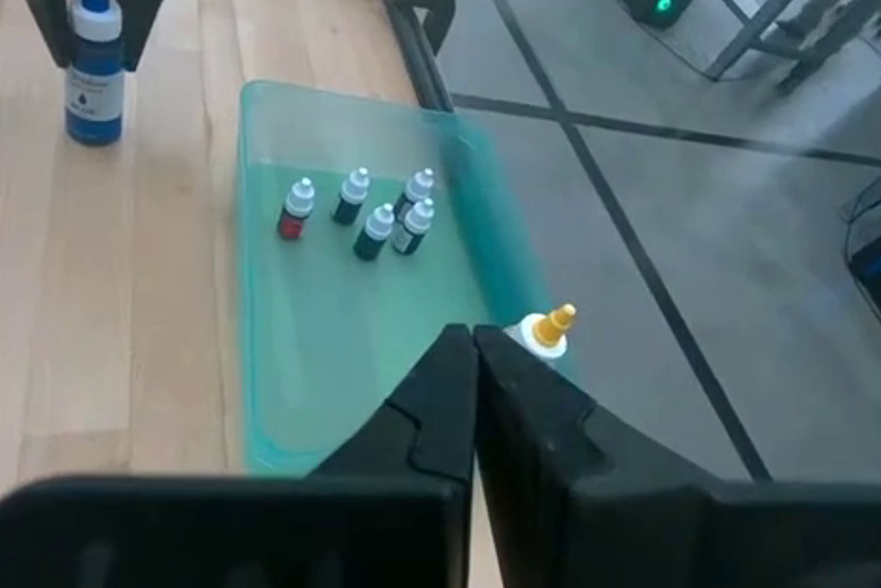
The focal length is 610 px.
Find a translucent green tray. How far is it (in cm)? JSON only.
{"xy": [343, 314], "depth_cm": 39.8}
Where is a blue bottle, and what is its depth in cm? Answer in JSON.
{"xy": [95, 69], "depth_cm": 36.5}
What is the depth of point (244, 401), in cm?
34.0
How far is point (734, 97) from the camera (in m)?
3.188
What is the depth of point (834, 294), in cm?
234.7
